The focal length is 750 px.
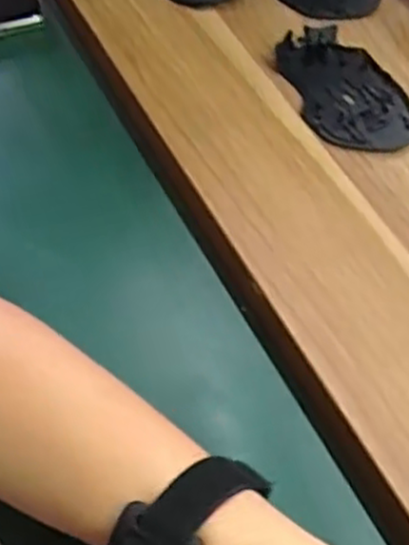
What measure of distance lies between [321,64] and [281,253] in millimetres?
175

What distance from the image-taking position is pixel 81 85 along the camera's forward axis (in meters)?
0.57

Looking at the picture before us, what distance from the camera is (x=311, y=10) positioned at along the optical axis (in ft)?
1.92

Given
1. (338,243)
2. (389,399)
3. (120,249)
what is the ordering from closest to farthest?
(389,399), (338,243), (120,249)

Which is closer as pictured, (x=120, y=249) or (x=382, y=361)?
(x=382, y=361)

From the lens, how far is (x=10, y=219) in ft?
1.69

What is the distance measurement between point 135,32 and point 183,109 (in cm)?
8.3

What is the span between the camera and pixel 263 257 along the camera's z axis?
436mm

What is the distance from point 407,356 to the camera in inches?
16.16

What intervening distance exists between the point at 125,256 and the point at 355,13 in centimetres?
26.5

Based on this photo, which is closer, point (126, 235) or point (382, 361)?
point (382, 361)

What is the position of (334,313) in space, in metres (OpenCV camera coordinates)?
(0.072, 0.023, 0.417)

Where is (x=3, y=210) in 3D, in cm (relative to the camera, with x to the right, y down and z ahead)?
(-13.7, -4.2, 51.6)

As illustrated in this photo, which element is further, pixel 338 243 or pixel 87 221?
pixel 87 221

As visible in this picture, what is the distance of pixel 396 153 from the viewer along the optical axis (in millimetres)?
497

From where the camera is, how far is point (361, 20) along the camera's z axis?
0.58 metres

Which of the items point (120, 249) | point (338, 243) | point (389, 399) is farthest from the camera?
point (120, 249)

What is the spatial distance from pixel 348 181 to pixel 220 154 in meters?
0.08

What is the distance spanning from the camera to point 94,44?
1.865ft

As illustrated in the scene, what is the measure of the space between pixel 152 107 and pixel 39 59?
4.82 inches

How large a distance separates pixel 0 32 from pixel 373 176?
0.987 ft

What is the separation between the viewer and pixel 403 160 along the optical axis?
492mm

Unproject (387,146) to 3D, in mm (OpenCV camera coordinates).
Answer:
(120, -81, 502)
